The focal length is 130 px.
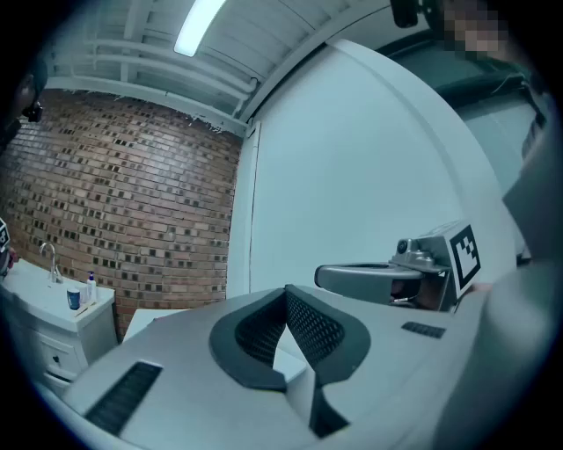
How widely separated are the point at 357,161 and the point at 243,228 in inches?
31.69

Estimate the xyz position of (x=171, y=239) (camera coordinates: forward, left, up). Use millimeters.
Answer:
(806, 820, -107)

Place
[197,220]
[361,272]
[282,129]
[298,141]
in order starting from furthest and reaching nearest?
1. [197,220]
2. [282,129]
3. [298,141]
4. [361,272]

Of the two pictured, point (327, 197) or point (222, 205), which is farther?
point (222, 205)

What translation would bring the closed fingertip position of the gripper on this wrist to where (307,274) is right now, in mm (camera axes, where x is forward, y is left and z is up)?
(375, -86, -137)

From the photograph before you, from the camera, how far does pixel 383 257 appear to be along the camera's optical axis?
314 millimetres

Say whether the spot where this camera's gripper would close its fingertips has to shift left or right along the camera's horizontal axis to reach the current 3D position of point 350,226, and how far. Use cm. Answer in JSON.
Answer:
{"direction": "right", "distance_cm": 21.2}

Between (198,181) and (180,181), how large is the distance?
0.15 metres

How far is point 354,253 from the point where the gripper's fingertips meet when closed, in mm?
344

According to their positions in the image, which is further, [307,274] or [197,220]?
[197,220]

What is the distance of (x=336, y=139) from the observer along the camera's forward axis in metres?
0.49

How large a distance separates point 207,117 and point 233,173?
0.81 m

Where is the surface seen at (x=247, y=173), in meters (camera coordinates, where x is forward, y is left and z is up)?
(1.090, 0.304, 0.448)

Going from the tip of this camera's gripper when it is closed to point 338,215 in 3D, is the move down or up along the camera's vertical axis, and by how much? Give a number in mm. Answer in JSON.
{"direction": "up", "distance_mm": 86}

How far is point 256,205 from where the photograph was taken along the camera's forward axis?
0.86 m

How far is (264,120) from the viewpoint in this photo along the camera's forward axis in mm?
1132

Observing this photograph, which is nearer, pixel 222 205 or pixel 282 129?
pixel 282 129

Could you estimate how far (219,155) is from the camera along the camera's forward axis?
121.3cm

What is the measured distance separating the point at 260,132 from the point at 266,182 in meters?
0.68

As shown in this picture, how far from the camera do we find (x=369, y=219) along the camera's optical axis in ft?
1.19

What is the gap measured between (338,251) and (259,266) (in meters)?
0.45

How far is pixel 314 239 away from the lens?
1.620ft

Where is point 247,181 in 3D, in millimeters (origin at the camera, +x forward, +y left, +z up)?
(1047, 289, 360)

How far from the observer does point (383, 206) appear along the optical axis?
1.103 ft

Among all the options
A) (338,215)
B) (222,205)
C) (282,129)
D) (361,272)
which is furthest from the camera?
(222,205)

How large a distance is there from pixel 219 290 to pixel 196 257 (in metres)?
0.32

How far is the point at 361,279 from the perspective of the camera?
102 millimetres
